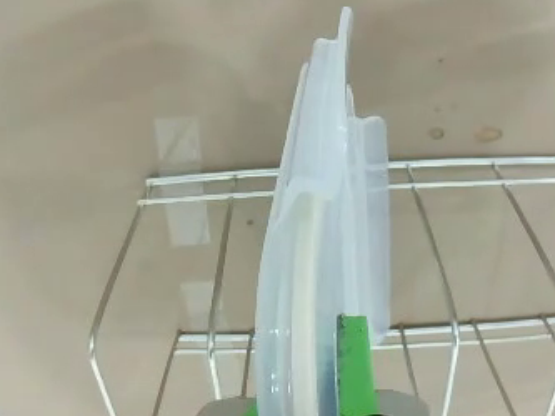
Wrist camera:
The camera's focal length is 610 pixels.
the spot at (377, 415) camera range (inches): 4.1
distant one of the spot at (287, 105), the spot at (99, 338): spot at (99, 338)
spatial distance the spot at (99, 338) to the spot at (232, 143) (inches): 5.3
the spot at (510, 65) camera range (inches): 8.8
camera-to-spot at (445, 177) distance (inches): 9.7
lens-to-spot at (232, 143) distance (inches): 9.8
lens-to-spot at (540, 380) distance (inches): 11.6
